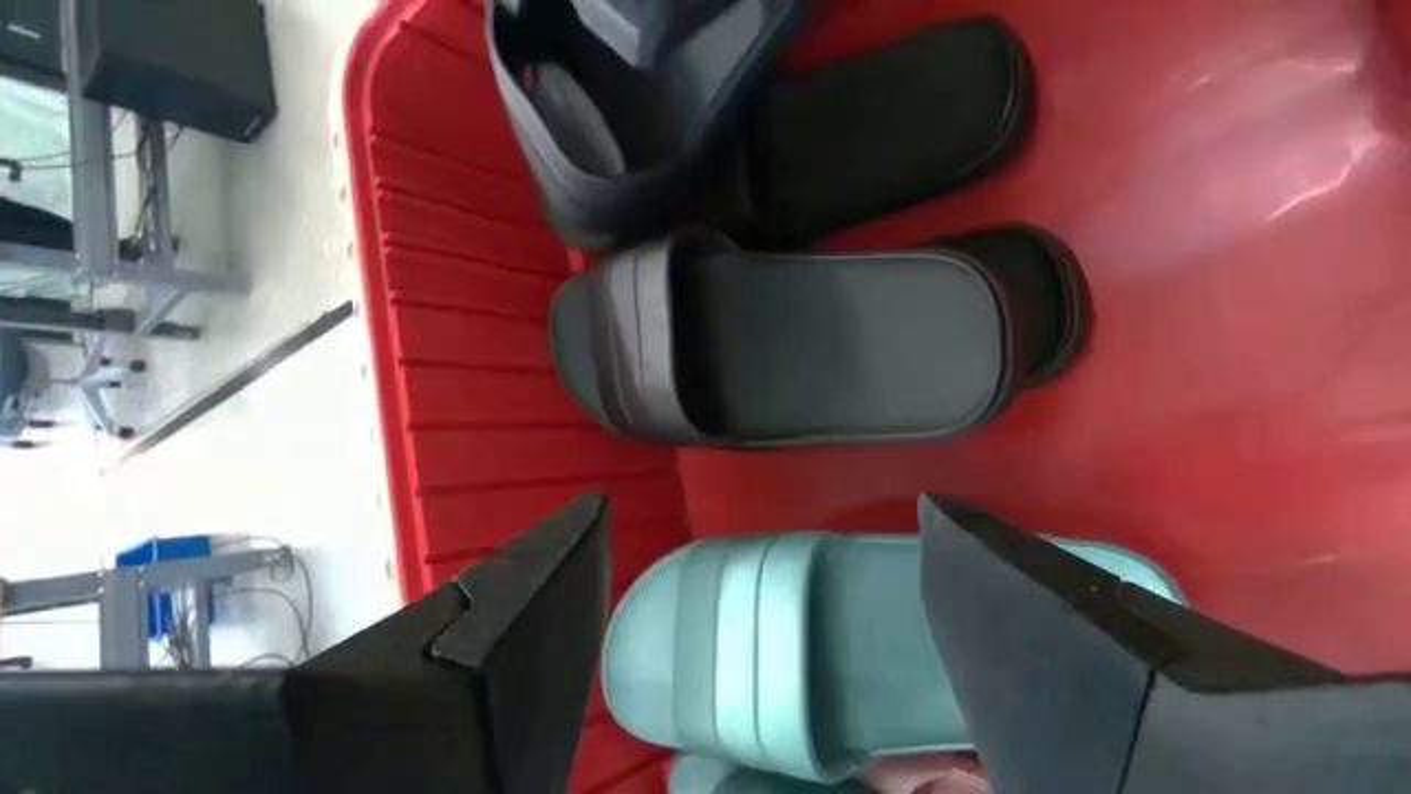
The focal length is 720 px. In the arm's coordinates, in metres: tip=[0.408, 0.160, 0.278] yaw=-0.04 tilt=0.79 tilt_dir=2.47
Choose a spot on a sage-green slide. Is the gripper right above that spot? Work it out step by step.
Sage-green slide: at (860, 642)
Going straight down, the gripper lands at: (1119, 485)
Error right in the picture: about -0.083 m
Error up in the picture: about -0.065 m
Picture right, in the arm's axes = (cos(yaw), sin(yaw)) = (cos(-0.04), sin(-0.04)) = (0.999, -0.040)
Picture up, in the arm's axes = (-sin(yaw), cos(yaw)) = (0.040, 0.999)
Move = error right * picture right + error up * picture up = -0.083 * (0.999, -0.040) + (-0.065) * (0.040, 0.999) = (-0.086, -0.062) m
New position = tip + move = (0.408, 0.160) + (-0.086, -0.062) = (0.322, 0.098) m
Length of the move = sqrt((-0.086)^2 + (-0.062)^2) = 0.106 m
Lined up (within 0.02 m)? 0.106 >= 0.02, so no
